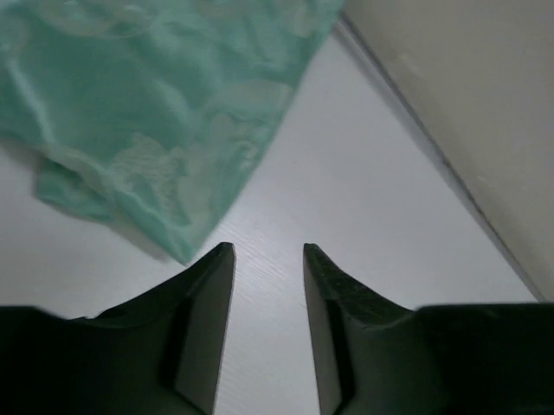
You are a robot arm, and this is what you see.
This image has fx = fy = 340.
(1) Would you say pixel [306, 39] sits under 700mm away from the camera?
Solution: Yes.
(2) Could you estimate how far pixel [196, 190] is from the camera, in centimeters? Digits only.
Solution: 26.6
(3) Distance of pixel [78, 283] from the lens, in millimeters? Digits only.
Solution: 237
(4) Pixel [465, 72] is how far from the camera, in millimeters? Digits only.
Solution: 390
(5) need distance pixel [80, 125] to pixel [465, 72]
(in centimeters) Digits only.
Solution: 40.1
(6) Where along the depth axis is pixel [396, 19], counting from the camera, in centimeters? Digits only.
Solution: 37.9
